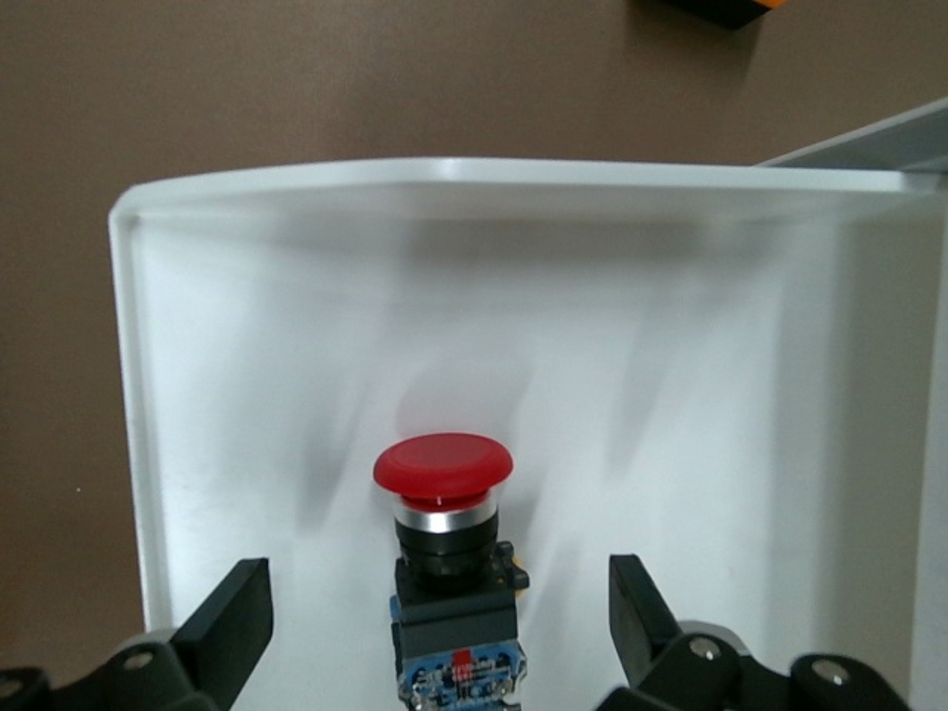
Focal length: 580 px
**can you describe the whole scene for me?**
a white plastic bin sits on a brown surface, with a red-topped push button switch inside it. two black gripper fingers reach in from the bottom corners, one on each side of the switch. a bit of a black and orange object peeks in at the top edge.

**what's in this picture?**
a red mushroom-style push button with a black body sits in a white bin, between two black gripper fingers.

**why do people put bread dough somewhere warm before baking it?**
the warmth helps the yeast work so the dough rises faster.

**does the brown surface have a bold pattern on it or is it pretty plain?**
it's pretty plain, with no bold pattern.

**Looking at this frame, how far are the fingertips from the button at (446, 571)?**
0.6 centimetres

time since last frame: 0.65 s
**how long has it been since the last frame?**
0.65 s

